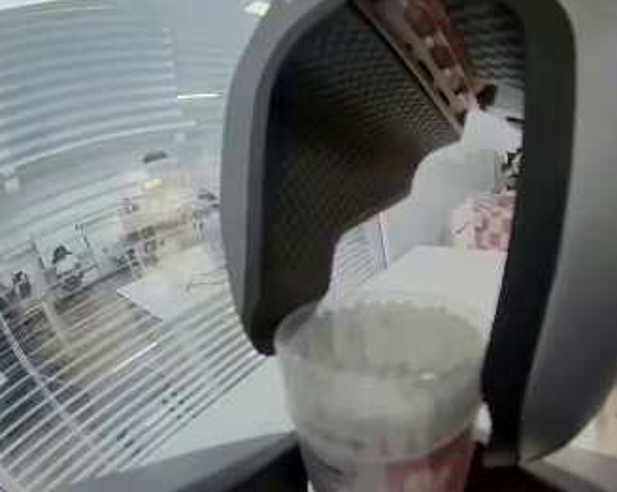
Let me know the depth of the spot at (157, 455). Measure in cm. approximately 38.8 cm
Depth of the spot at (287, 415) from the viewer? Measure in cm. approximately 41.5 cm
does the camera sit more than 100 cm from the spot at (233, 351) no
Is the spot at (431, 276) in excess of 30 cm from the lens? yes
Could you estimate how far the spot at (223, 261) is from the camera? Measure in cm. approximately 56.0 cm
Could you figure out which of the spot at (123, 402) and the spot at (214, 296) is farther away? the spot at (214, 296)
